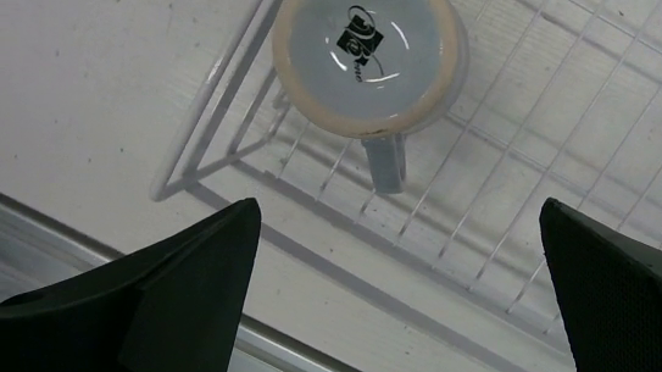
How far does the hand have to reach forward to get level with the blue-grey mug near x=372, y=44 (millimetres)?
approx. 56 mm
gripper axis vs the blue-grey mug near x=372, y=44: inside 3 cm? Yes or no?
yes
